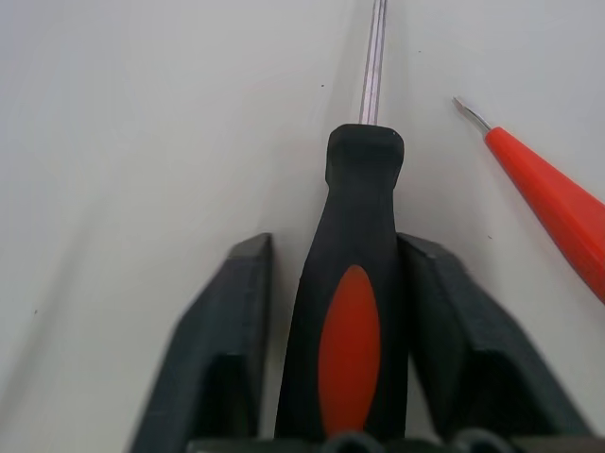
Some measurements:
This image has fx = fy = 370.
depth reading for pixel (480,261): 10 cm
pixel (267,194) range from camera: 11 cm
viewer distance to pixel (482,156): 12 cm
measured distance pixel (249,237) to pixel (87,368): 5 cm
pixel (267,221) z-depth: 11 cm
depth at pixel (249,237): 11 cm
